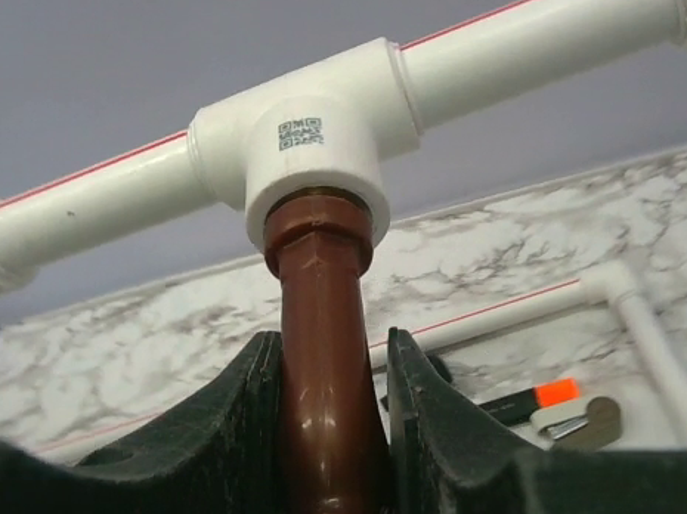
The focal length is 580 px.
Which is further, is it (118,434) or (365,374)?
(118,434)

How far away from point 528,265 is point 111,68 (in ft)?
1.56

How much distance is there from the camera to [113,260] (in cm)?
81.2

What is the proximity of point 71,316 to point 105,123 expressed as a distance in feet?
1.10

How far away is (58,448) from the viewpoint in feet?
2.16

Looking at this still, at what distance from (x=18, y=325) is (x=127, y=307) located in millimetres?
218

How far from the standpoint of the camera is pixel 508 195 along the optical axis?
67.5 centimetres

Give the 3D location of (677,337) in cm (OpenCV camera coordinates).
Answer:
(28.3, 6.8, 47.8)

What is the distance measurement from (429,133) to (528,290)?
0.20 meters

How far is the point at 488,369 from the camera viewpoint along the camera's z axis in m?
0.53

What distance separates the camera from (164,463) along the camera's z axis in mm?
68

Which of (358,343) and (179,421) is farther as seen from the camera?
(358,343)

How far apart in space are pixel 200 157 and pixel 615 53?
11.2 cm

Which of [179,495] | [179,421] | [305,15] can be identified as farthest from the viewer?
[305,15]

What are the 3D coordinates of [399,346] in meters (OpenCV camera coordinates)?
(0.012, 0.020, 0.128)

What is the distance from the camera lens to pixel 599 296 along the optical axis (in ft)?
1.70

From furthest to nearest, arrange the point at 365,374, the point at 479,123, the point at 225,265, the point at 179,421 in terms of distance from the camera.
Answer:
the point at 225,265, the point at 479,123, the point at 365,374, the point at 179,421

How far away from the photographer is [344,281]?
12.7 cm

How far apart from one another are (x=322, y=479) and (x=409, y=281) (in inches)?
21.55

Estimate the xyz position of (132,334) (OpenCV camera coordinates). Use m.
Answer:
(-0.279, 0.103, 0.768)

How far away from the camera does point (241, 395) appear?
99 millimetres

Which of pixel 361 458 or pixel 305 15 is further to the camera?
pixel 305 15

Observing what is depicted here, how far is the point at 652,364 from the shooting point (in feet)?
1.53
